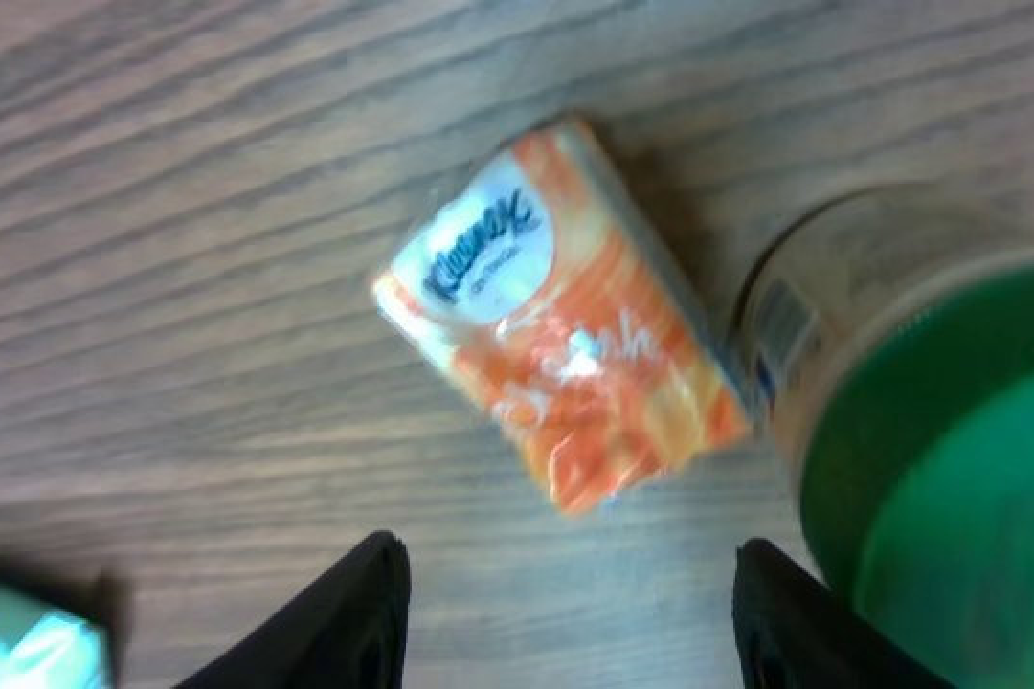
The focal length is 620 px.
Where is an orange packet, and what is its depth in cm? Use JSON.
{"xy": [535, 289], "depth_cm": 12.0}
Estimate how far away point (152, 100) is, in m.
0.138
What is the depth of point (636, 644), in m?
0.192
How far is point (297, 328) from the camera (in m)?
0.157
